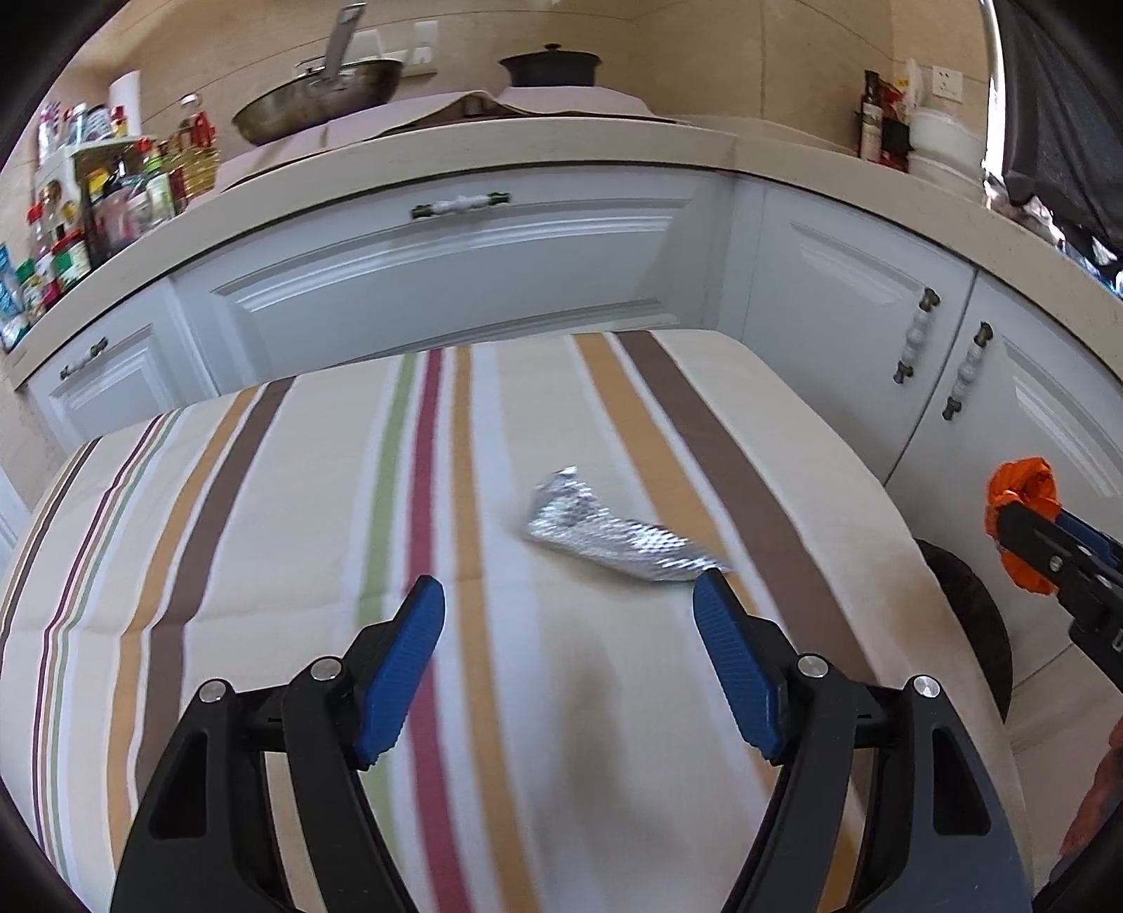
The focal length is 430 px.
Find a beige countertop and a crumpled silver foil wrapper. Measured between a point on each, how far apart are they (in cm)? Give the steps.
Beige countertop: at (492, 148), depth ≈ 38.6 cm
Crumpled silver foil wrapper: at (618, 545), depth ≈ 15.8 cm
Difference in the image plane ≈ 41.1 cm
Depth difference = 38.6 - 15.8 = 22.8 cm
Distance = sqrt(difference in the image plane^2 + depth difference^2) = sqrt(41.1^2 + 22.8^2) = 47.0 cm
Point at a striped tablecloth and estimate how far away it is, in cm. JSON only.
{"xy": [281, 562], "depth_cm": 16.6}
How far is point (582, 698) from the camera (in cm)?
12.9
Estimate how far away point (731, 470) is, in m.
0.205
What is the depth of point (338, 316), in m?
0.465
